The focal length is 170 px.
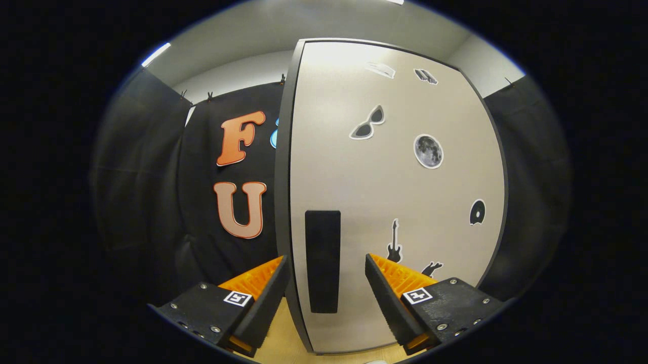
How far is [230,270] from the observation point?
2.218ft

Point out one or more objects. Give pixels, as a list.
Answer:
- shoe cabinet door [395, 202]

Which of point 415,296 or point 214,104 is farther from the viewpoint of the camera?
point 214,104

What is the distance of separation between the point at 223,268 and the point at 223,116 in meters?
1.004

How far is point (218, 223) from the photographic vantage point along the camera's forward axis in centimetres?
69.6

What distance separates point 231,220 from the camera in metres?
0.698

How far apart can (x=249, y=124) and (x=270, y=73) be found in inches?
20.47

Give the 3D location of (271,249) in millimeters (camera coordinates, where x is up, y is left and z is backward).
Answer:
(-324, 265, -684)

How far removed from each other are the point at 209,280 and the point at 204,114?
1.190 meters

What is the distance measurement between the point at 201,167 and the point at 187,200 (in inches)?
9.23

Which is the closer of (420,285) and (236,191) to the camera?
(420,285)

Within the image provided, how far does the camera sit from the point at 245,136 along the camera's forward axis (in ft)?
2.382

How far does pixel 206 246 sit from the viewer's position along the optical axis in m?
0.676

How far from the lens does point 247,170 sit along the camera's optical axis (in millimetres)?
712

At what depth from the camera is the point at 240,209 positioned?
0.700 m

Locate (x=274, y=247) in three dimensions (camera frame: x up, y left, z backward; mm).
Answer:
(-307, 246, -684)

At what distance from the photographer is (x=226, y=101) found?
0.755 m
